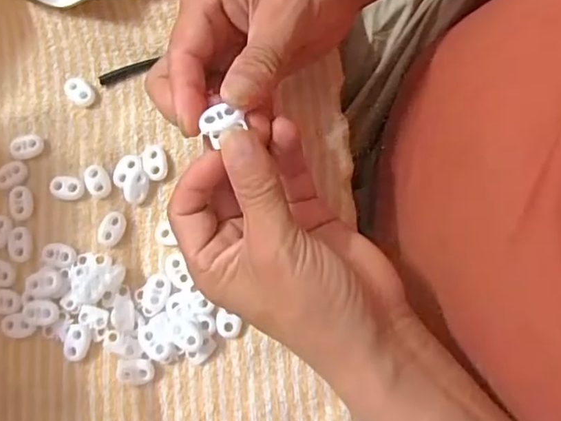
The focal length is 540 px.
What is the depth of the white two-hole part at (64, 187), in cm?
35.1
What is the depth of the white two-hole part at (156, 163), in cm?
34.6
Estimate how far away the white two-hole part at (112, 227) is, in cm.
34.2
